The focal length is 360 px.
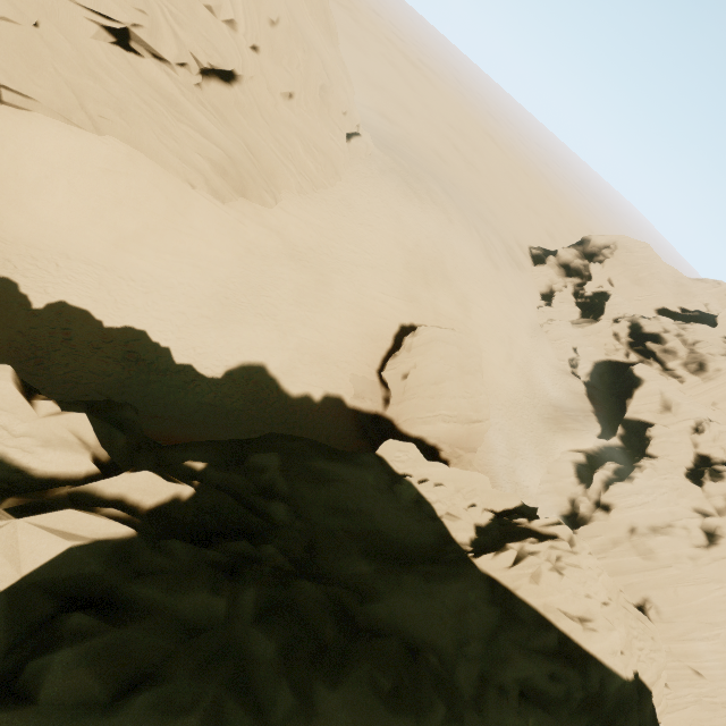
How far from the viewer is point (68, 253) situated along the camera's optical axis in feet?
60.4

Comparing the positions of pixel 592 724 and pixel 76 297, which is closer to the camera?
pixel 592 724

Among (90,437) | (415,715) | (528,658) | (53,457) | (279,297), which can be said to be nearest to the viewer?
(53,457)

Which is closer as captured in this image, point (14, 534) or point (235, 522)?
point (14, 534)

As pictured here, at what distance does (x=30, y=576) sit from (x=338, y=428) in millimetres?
19564

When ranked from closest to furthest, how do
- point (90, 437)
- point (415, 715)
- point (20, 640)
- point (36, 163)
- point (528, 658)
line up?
point (20, 640), point (90, 437), point (415, 715), point (528, 658), point (36, 163)

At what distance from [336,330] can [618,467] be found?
29.6 metres

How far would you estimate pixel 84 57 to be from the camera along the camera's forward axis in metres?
17.5

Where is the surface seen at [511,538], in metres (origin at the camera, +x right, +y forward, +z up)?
(5.85, 14.35, -6.93)

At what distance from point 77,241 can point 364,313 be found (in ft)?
58.5

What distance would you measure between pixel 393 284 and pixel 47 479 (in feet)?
91.9

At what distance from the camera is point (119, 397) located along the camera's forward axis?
17.3 metres

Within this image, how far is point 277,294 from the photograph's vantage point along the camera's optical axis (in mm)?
24438

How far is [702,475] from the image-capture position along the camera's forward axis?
113 feet

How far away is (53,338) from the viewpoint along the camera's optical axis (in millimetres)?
16750

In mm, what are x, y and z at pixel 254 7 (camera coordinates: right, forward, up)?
(-6687, 22406, 21951)

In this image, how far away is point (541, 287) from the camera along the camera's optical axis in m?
69.2

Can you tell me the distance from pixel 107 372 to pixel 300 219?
1687 cm

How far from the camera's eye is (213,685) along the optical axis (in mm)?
5199

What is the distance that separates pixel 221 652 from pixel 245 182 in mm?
25487

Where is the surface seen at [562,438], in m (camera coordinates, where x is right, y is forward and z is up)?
(20.45, 37.28, -7.75)

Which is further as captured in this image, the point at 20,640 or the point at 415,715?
the point at 415,715

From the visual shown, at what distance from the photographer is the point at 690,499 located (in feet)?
104
